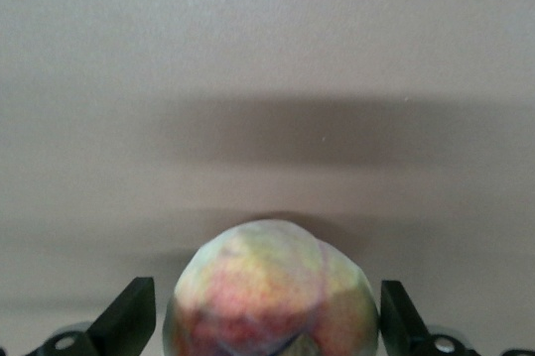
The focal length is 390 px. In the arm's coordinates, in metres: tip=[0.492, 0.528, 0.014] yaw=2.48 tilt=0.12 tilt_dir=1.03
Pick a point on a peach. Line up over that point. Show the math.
Peach: pixel (266, 284)
Going straight down, the gripper lands at: (271, 288)
Offset right in the image ≈ 0.001 m
Offset up in the image ≈ 0.025 m
Image right, in the arm's axes = (cos(yaw), sin(yaw)) = (cos(2.48), sin(2.48)) = (-0.789, 0.614)
Image up, in the arm's axes = (-sin(yaw), cos(yaw)) = (-0.614, -0.789)
Move = offset right × image right + offset up × image up = 0.001 × (-0.789, 0.614) + 0.025 × (-0.614, -0.789) = (-0.016, -0.019) m
Goal = tip + move = (0.492, 0.528) + (-0.016, -0.019) = (0.476, 0.509) m
Length of the move = √((-0.016)² + (-0.019)²) = 0.025 m
Lined up before the move (within 0.02 m)? 0.025 ≥ 0.02, so no
